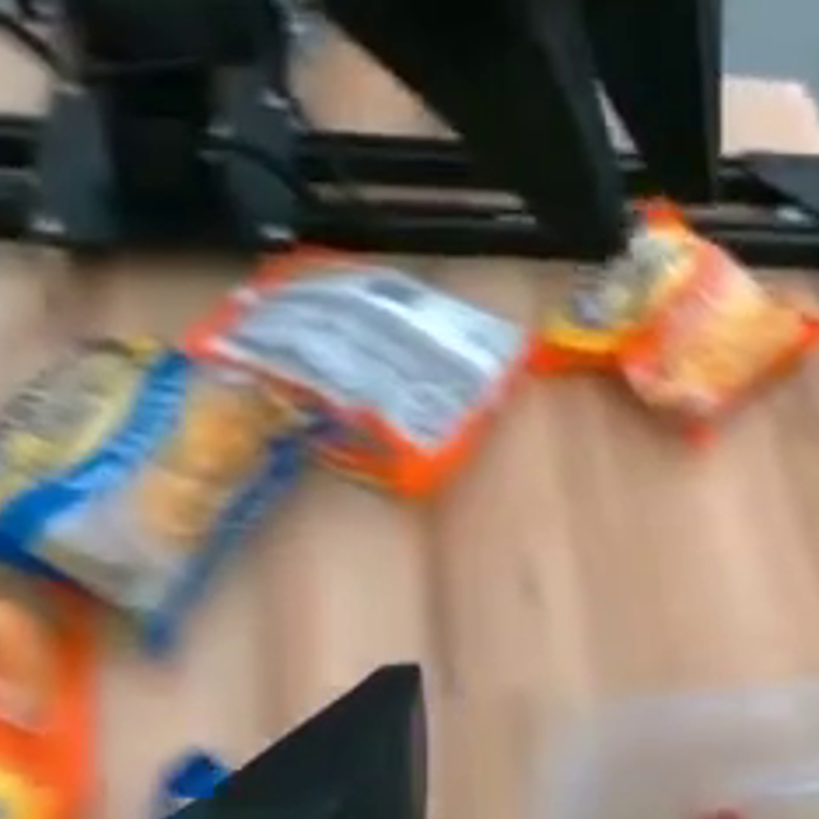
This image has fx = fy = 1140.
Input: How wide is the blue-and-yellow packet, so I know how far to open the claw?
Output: ~10.3 centimeters
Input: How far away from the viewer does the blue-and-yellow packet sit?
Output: ~43.0 centimeters
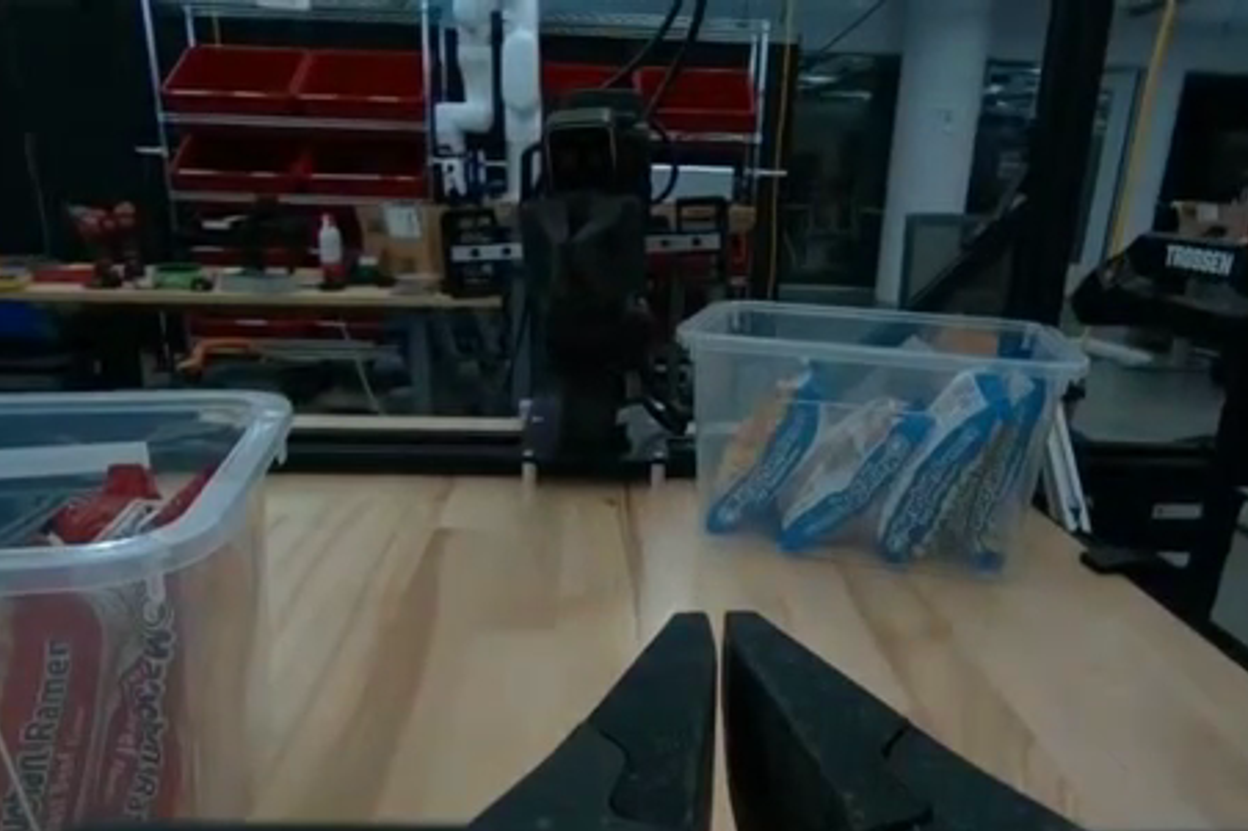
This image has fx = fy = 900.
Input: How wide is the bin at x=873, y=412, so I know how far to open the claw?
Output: ~22.8 centimeters
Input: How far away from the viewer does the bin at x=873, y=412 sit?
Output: ~58.9 centimeters
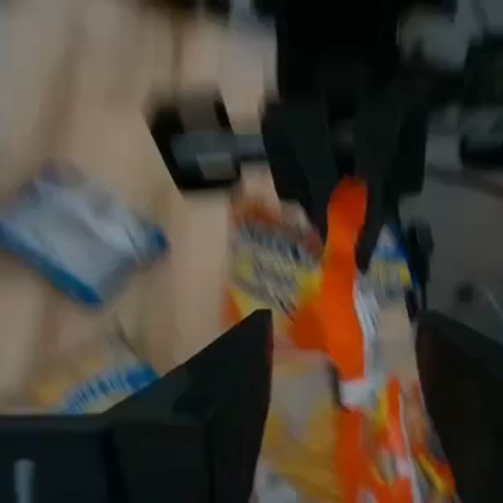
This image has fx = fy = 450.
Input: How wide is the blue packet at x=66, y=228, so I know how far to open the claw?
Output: ~14.1 centimeters
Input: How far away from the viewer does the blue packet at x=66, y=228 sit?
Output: ~45.3 centimeters
